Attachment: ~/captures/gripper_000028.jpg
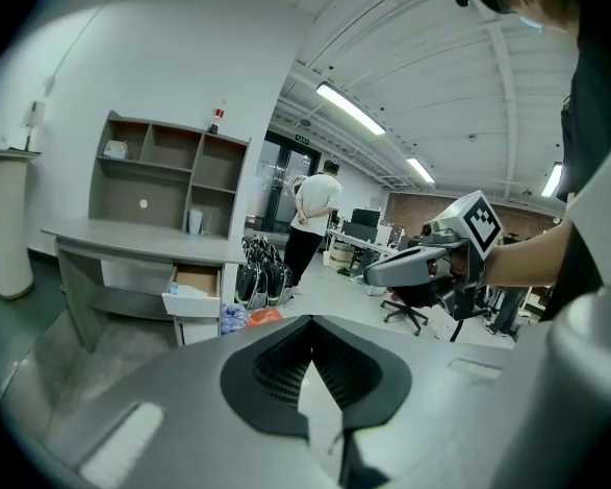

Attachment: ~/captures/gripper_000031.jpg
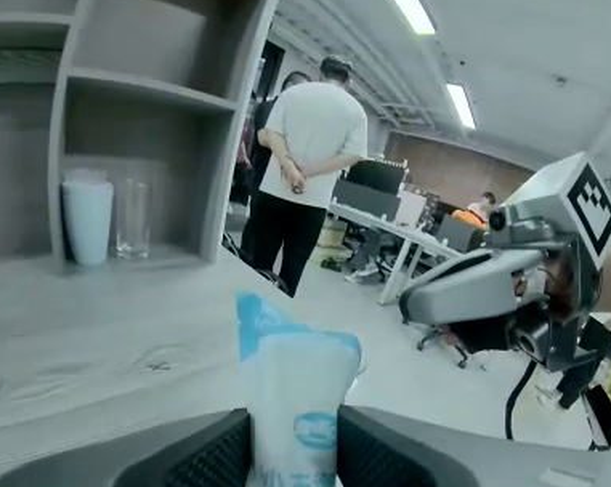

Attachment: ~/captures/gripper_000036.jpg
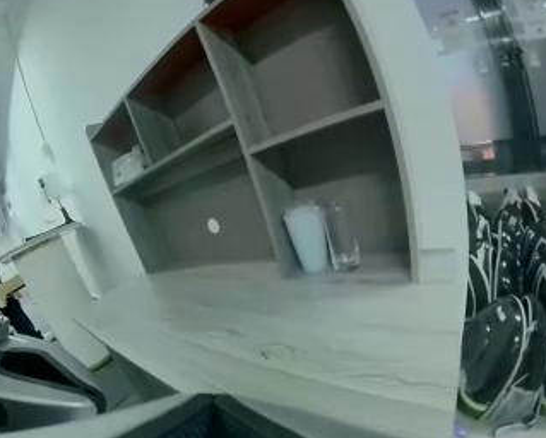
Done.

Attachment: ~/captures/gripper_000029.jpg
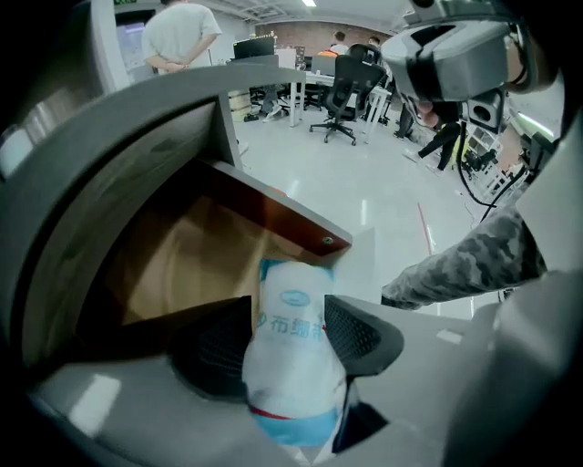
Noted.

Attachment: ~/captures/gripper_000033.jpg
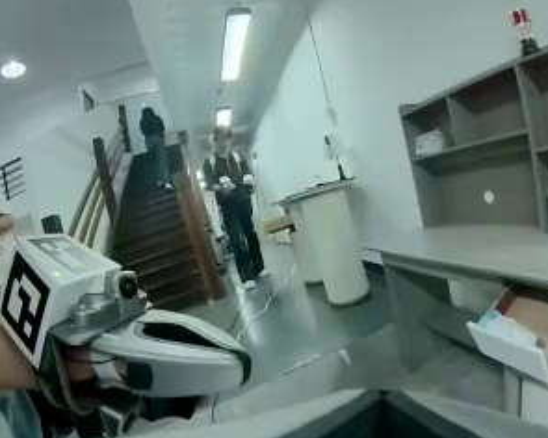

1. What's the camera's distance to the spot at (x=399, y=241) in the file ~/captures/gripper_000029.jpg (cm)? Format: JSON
{"estimate_cm": 87}
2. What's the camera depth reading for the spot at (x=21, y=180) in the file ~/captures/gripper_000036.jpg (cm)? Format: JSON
{"estimate_cm": 210}
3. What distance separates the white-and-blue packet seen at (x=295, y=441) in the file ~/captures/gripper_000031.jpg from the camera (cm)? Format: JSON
{"estimate_cm": 8}
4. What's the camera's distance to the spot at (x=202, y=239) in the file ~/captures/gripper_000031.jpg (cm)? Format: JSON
{"estimate_cm": 46}
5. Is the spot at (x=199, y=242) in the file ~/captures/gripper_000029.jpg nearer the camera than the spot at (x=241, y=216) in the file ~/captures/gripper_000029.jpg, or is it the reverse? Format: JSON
{"estimate": "spot at (x=199, y=242) in the file ~/captures/gripper_000029.jpg"}
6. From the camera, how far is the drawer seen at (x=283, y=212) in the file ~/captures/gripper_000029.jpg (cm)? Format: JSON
{"estimate_cm": 14}
